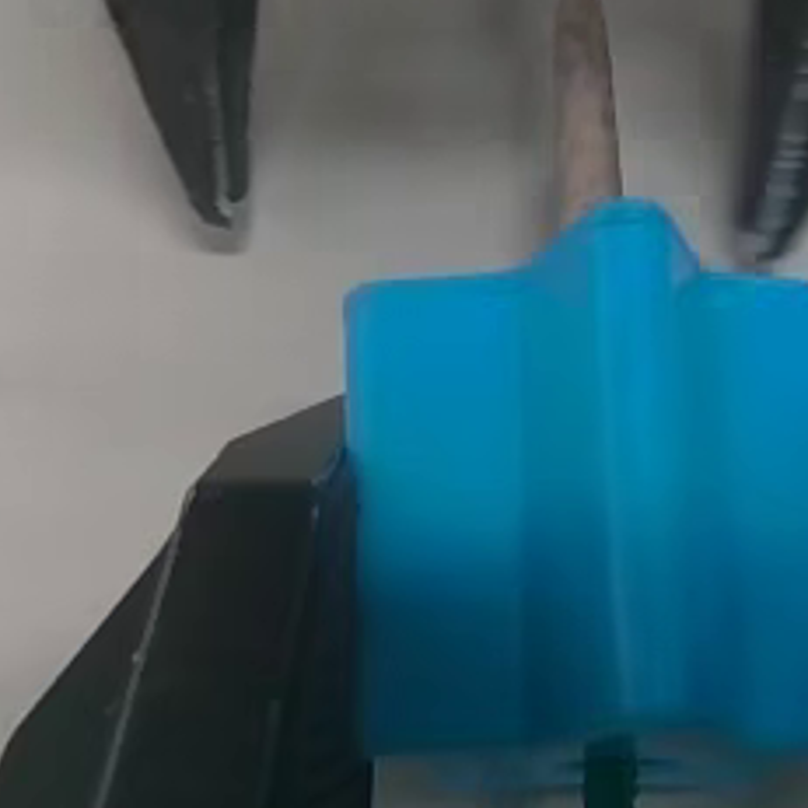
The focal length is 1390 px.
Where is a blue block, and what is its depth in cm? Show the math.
Position in the image: (610, 438)
Edges: (599, 213), (628, 733)
Span in the image = √((628 − 599)² + (733 − 213)²) = 521 px
Real span ≈ 2.8 cm
Depth = focal length × real span ÷ span in the image = 1390 × 2.8 ÷ 521 = 7.5 cm
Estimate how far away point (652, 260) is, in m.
0.079
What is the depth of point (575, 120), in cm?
10.8
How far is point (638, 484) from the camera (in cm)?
7.4
